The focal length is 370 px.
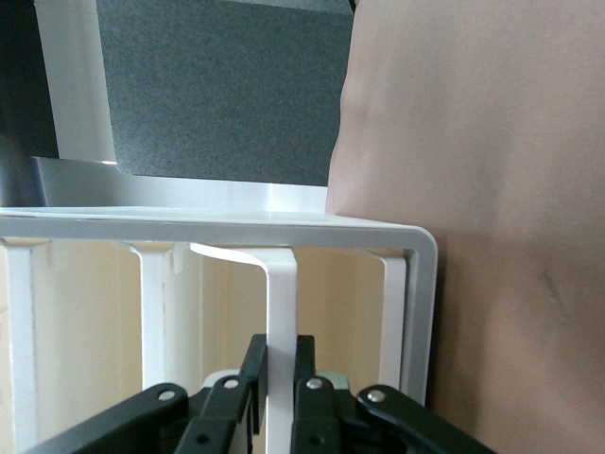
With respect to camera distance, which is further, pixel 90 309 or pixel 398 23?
pixel 398 23

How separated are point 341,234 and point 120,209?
0.620 feet

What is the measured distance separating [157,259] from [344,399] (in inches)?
4.87

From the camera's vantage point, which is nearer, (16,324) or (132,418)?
(132,418)

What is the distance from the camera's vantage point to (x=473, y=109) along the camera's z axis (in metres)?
0.185

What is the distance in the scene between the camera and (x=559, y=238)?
125 millimetres

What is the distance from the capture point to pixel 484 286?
16.7cm

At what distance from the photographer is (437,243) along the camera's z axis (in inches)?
8.49

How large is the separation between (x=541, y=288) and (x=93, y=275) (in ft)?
0.853

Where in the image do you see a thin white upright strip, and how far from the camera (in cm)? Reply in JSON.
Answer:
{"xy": [281, 351], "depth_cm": 14.9}

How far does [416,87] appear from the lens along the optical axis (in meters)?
0.263

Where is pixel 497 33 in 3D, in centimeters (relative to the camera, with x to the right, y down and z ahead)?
(8.8, -9.1, 16.7)

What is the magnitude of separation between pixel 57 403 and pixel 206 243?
0.137m

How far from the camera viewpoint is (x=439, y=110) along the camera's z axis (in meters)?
0.223

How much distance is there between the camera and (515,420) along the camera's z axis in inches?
5.52

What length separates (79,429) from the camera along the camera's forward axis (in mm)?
94

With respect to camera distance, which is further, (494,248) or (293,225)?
(293,225)

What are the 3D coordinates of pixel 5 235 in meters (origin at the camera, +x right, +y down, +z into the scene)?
(-0.149, 0.002, 0.180)
